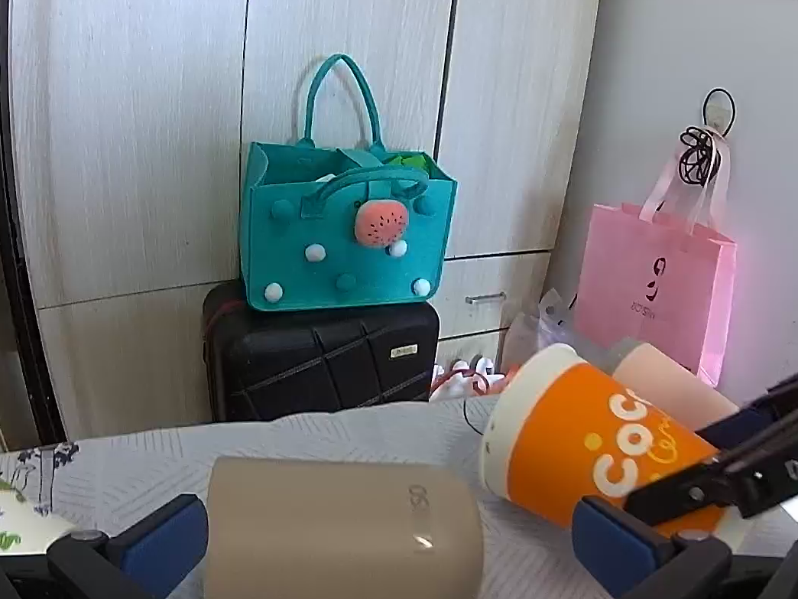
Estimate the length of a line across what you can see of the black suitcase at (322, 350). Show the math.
Real size ≈ 35.8 cm
Opposite edges: (203, 350), (435, 350)
Size in pixels = 435 − 203 = 232 px
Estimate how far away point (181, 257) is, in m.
0.867
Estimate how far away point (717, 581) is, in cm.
7.8
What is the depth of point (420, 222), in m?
0.790
